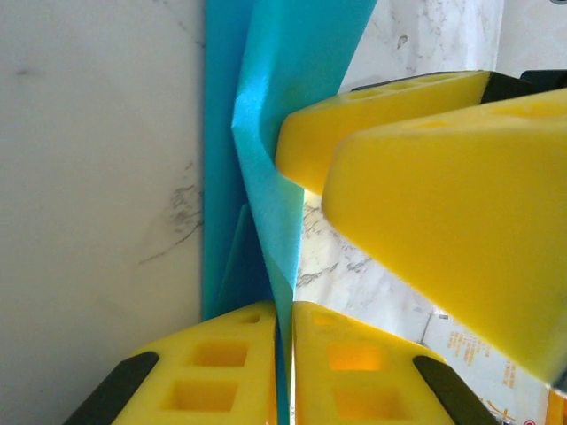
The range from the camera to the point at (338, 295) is 0.147 metres.
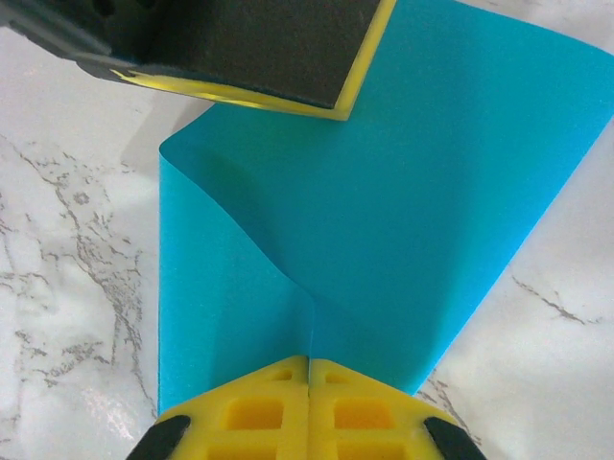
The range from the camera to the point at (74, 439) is 0.101 metres.
